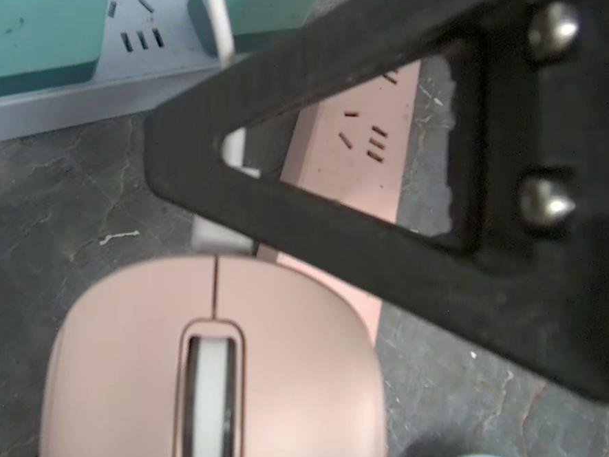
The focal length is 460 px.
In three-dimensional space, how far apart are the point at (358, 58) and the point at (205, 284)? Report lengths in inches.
approximately 1.7 in
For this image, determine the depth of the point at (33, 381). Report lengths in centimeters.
approximately 13.7 cm
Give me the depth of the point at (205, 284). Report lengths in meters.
approximately 0.082 m
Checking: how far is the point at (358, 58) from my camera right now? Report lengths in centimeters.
approximately 7.4 cm
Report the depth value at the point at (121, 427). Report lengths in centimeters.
approximately 7.3 cm
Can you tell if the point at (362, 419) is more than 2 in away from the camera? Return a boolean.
true
